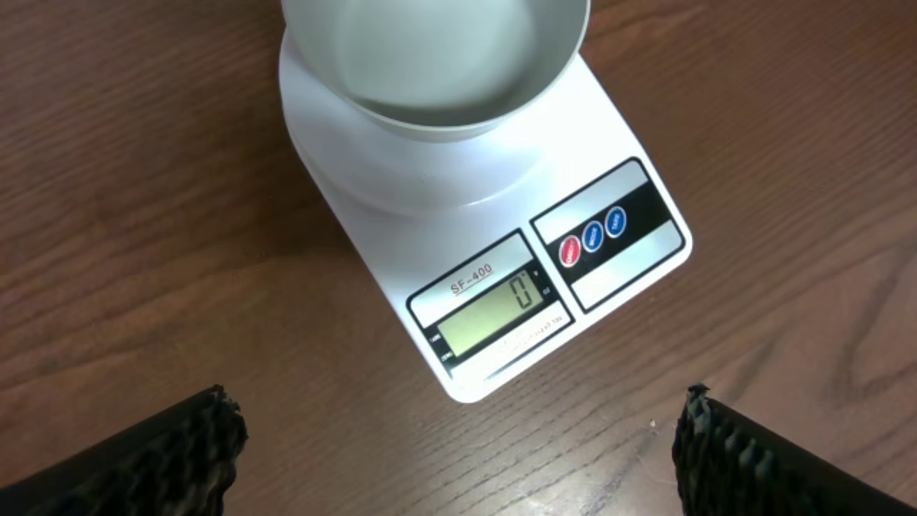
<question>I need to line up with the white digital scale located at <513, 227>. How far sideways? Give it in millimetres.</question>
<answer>right 26 millimetres</answer>
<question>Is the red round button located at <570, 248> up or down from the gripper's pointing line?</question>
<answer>down</answer>
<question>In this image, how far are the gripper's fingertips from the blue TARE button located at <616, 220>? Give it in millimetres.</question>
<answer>173 millimetres</answer>
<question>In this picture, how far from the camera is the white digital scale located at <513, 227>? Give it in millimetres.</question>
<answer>232 millimetres</answer>
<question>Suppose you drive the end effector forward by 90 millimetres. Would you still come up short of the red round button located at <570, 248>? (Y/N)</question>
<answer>Y</answer>
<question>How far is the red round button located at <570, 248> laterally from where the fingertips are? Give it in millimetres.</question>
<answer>right 55 millimetres</answer>
